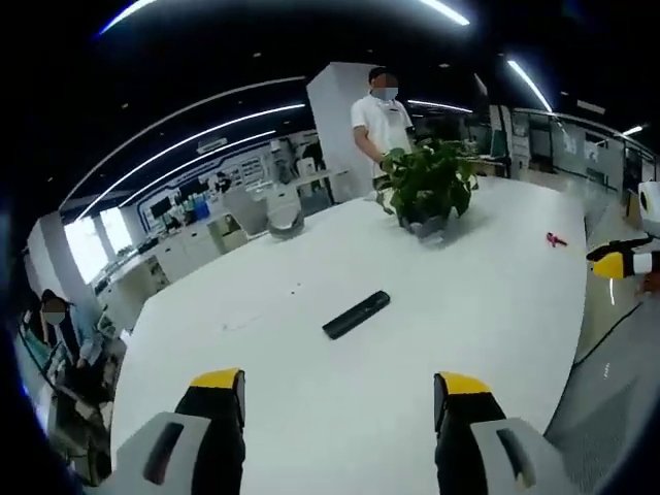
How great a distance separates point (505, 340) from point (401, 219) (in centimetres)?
49.8

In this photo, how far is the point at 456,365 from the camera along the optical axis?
27.6 cm

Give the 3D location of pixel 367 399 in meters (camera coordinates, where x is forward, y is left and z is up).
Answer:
(0.272, -0.038, -0.195)

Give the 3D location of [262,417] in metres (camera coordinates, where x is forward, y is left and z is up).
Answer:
(0.267, 0.125, -0.241)

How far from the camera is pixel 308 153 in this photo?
3.56 m

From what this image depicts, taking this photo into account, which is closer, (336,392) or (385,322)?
(336,392)

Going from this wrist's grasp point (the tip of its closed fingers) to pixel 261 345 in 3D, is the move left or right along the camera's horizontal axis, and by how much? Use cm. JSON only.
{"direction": "left", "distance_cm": 16.3}

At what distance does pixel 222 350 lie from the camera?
414 mm

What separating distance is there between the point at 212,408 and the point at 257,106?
4.34 metres

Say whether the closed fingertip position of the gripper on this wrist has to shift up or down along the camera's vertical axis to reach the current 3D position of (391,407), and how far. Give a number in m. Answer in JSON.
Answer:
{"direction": "down", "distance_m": 0.148}

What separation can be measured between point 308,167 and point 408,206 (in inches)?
104.20

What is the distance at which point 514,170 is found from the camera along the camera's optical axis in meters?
1.30

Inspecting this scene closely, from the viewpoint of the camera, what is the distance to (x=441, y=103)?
2.57 m

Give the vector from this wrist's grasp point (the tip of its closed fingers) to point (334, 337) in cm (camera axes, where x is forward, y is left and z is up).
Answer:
(26.5, 1.0, -8.4)

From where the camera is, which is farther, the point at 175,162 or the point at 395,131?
the point at 175,162

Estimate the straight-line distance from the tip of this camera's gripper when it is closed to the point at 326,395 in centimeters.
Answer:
22.4

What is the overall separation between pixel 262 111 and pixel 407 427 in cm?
436.6

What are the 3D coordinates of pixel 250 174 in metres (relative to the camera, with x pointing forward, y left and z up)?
(4.392, 2.098, 2.068)

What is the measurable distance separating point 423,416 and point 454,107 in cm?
406.0

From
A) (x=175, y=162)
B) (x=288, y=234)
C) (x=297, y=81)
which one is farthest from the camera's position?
(x=175, y=162)

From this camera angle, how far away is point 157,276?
82.74 inches

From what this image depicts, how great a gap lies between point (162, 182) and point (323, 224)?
4988 millimetres

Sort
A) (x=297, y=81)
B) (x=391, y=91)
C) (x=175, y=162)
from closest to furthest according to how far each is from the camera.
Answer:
(x=391, y=91)
(x=297, y=81)
(x=175, y=162)

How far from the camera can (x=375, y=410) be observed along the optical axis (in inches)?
9.93

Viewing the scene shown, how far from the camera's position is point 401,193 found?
2.093ft

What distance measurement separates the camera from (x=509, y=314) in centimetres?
31.5

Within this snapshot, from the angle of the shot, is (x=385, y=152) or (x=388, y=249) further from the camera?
(x=385, y=152)
